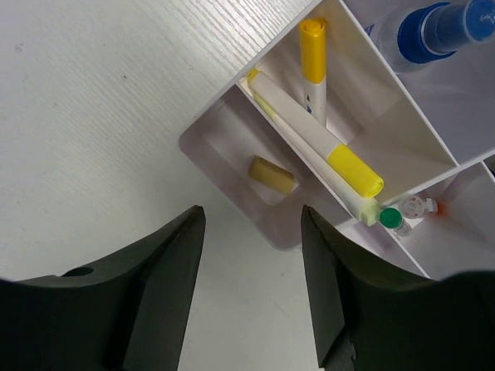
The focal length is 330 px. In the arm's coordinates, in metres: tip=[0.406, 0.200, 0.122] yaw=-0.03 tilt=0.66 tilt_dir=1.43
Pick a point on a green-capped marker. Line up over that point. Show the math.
Green-capped marker: at (390, 217)
Going straight down, the gripper lands at: (247, 169)
Error right in the image ~ 0.064 m
Error up in the image ~ -0.002 m
Image right, in the arm's axes = (cos(yaw), sin(yaw)) = (cos(-0.03), sin(-0.03)) = (1.000, -0.030)
Image up, in the arm's axes = (-sin(yaw), cos(yaw)) = (0.030, 1.000)
Move = error right * image right + error up * image up = 0.064 * (1.000, -0.030) + (-0.002) * (0.030, 1.000) = (0.064, -0.004) m
Goal = tip + move = (0.406, 0.200) + (0.064, -0.004) = (0.470, 0.196) m
Distance to move = sqrt(0.064**2 + (-0.004)**2) = 0.064 m
Lined up to begin with (within 0.02 m)? 0.064 >= 0.02, so no
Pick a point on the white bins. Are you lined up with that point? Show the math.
White bins: at (218, 112)
Going straight down, the gripper lands at: (247, 169)
Error right in the image ~ -0.020 m
Error up in the image ~ 0.040 m
Image right, in the arm's axes = (cos(yaw), sin(yaw)) = (cos(-0.03), sin(-0.03)) = (1.000, -0.030)
Image up, in the arm's axes = (-sin(yaw), cos(yaw)) = (0.030, 1.000)
Move = error right * image right + error up * image up = -0.020 * (1.000, -0.030) + 0.040 * (0.030, 1.000) = (-0.019, 0.041) m
Goal = tip + move = (0.406, 0.200) + (-0.019, 0.041) = (0.387, 0.241) m
Distance to move = sqrt((-0.019)**2 + 0.041**2) = 0.045 m
Lined up (within 0.02 m)? 0.045 >= 0.02, so no
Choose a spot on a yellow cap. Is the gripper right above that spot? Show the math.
Yellow cap: at (356, 170)
Going straight down, the gripper lands at: (247, 169)
Error right in the image ~ 0.053 m
Error up in the image ~ 0.017 m
Image right, in the arm's axes = (cos(yaw), sin(yaw)) = (cos(-0.03), sin(-0.03)) = (1.000, -0.030)
Image up, in the arm's axes = (-sin(yaw), cos(yaw)) = (0.030, 1.000)
Move = error right * image right + error up * image up = 0.053 * (1.000, -0.030) + 0.017 * (0.030, 1.000) = (0.054, 0.015) m
Goal = tip + move = (0.406, 0.200) + (0.054, 0.015) = (0.460, 0.215) m
Distance to move = sqrt(0.054**2 + 0.015**2) = 0.056 m
Lined up (within 0.02 m)? 0.056 >= 0.02, so no
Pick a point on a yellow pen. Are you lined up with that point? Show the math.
Yellow pen: at (313, 56)
Going straight down, the gripper lands at: (247, 169)
Error right in the image ~ 0.031 m
Error up in the image ~ 0.071 m
Image right, in the arm's axes = (cos(yaw), sin(yaw)) = (cos(-0.03), sin(-0.03)) = (1.000, -0.030)
Image up, in the arm's axes = (-sin(yaw), cos(yaw)) = (0.030, 1.000)
Move = error right * image right + error up * image up = 0.031 * (1.000, -0.030) + 0.071 * (0.030, 1.000) = (0.033, 0.070) m
Goal = tip + move = (0.406, 0.200) + (0.033, 0.070) = (0.439, 0.270) m
Distance to move = sqrt(0.033**2 + 0.070**2) = 0.077 m
Lined up (within 0.02 m)? 0.077 >= 0.02, so no
